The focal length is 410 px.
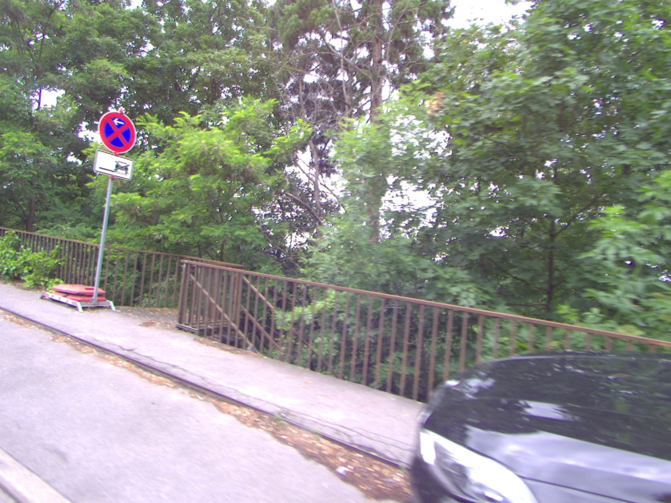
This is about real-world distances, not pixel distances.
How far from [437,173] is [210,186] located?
3.88 meters

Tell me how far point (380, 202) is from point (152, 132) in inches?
212

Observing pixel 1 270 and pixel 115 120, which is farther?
pixel 1 270

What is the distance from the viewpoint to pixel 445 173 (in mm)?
6251

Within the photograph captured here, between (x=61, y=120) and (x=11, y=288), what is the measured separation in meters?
4.77

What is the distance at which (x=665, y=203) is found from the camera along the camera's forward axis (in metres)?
4.17

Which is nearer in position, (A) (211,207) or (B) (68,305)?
(B) (68,305)

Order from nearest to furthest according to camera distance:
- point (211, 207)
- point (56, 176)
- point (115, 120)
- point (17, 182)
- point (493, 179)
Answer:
1. point (493, 179)
2. point (115, 120)
3. point (211, 207)
4. point (17, 182)
5. point (56, 176)

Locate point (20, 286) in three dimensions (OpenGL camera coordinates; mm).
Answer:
(-5867, -620, -7736)

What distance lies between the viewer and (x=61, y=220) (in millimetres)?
11368

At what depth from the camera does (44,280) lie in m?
7.49

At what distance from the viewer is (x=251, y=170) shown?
301 inches

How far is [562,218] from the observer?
5.17 metres

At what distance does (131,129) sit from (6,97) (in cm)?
560

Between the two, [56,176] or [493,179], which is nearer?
[493,179]

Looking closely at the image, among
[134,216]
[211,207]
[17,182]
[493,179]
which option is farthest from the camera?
[17,182]

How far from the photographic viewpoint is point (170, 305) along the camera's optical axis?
27.9 ft

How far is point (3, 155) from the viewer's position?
9.20m

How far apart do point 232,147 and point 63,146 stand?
7.40 m

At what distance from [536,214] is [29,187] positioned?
11.5 meters

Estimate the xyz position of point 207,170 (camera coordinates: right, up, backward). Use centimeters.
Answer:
(-254, 154, -825)

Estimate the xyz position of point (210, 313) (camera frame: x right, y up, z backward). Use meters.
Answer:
(-1.86, -0.89, -6.12)

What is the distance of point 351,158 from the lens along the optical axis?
5.08 meters
